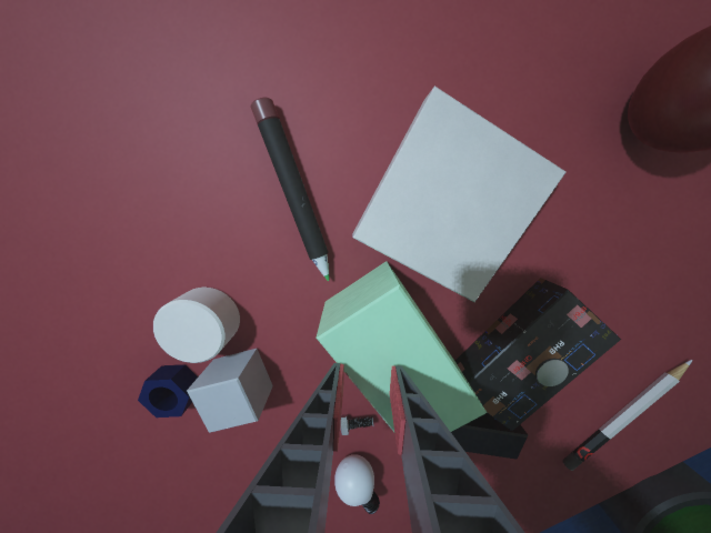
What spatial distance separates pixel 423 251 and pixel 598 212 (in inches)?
4.90

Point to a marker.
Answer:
[290, 181]

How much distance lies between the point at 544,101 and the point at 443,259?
4.39 inches

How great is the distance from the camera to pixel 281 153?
147 mm

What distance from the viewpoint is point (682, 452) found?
0.742 feet

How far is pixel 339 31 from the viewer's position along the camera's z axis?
143 millimetres

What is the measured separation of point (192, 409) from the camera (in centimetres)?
20.8

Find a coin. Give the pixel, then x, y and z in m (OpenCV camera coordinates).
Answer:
(551, 372), at (0.130, 0.070, 0.171)

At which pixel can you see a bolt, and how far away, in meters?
[353,423], 0.203 meters

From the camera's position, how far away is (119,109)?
0.15 m

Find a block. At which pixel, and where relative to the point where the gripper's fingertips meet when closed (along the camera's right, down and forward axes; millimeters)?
[389, 339], offset (12, -22, -4)

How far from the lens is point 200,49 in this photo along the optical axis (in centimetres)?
14.5

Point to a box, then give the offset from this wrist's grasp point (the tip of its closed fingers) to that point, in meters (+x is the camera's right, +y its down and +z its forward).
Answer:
(456, 197), offset (0.051, -0.100, 0.007)

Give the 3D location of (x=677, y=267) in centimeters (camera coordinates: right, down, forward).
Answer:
(22.7, 0.0, 18.2)

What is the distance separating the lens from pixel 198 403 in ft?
0.54

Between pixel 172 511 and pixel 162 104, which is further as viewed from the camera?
pixel 172 511

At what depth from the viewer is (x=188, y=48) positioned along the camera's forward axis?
0.14 m

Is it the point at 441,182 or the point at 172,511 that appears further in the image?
the point at 172,511

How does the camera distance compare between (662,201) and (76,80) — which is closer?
(76,80)

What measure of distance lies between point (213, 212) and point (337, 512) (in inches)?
11.18

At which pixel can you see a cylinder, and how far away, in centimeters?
(197, 324), 16.0 centimeters

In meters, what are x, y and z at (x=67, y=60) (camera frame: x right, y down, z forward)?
(-0.163, -0.116, 0.145)

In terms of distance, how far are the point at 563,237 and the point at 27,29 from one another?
342 millimetres
